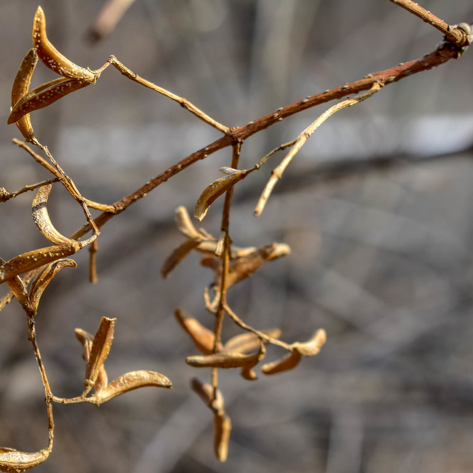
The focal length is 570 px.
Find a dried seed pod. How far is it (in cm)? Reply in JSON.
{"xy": [30, 262], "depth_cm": 8.9}
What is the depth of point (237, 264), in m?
0.131
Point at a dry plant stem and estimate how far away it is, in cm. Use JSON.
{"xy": [303, 141], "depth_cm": 9.1}
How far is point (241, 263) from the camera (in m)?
0.131
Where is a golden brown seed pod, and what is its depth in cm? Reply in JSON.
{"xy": [23, 90], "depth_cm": 8.8}
